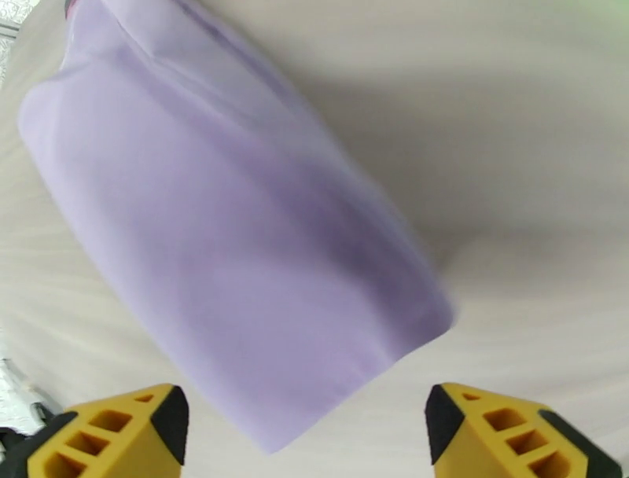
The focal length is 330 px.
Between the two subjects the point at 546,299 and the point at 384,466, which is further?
the point at 384,466

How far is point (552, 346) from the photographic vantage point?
0.457 feet

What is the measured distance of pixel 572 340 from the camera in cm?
13.5

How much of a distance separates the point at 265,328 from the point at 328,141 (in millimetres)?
110

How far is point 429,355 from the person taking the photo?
0.162 metres

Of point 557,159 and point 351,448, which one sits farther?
point 351,448

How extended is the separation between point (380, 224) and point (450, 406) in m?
0.101

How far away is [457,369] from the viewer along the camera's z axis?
0.516 ft

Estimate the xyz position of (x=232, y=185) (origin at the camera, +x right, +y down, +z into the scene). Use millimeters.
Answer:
(-46, -33, 186)

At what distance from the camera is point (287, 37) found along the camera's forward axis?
0.554 ft

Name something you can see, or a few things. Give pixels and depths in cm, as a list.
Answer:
- table [510,158]: 14.1 cm
- lavender garment [236,228]: 18.7 cm

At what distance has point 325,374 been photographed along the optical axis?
17.9cm

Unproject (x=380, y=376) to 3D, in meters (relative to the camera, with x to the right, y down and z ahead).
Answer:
(0.037, 0.074, 0.171)

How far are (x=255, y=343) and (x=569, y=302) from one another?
0.186m

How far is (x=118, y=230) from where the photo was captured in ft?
0.724

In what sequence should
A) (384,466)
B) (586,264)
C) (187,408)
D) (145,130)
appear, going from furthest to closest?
(145,130) → (384,466) → (586,264) → (187,408)

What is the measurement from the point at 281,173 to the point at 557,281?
6.37 inches

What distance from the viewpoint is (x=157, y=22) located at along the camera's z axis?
0.198 metres
